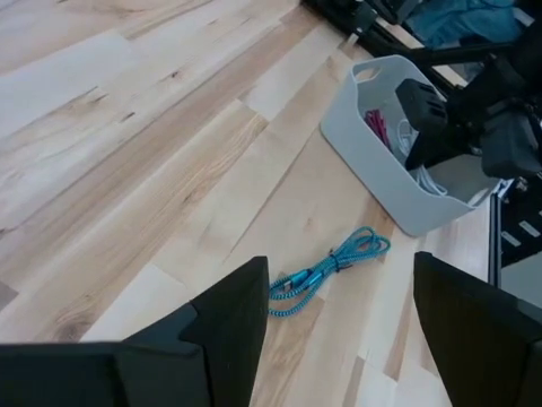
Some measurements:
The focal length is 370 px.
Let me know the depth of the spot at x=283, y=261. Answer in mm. 301 mm
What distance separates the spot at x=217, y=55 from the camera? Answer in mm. 410 mm
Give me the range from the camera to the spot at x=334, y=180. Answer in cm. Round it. 38 cm
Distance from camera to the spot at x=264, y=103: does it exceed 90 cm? nope
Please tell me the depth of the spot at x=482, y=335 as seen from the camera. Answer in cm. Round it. 7 cm
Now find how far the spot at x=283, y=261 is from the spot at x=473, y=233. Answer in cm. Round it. 28 cm
